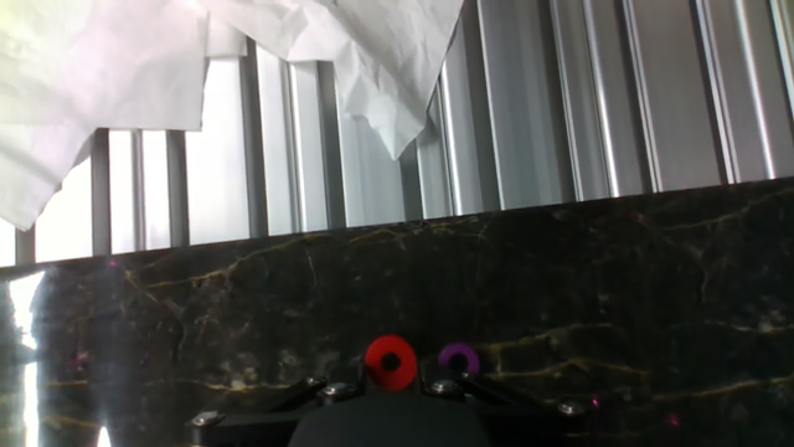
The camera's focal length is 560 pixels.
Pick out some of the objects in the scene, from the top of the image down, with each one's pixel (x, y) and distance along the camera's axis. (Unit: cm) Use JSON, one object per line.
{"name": "crumpled white paper", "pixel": [387, 56], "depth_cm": 28.8}
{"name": "crumpled white paper", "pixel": [70, 70], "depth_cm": 29.1}
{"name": "purple ring", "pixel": [473, 365], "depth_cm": 26.4}

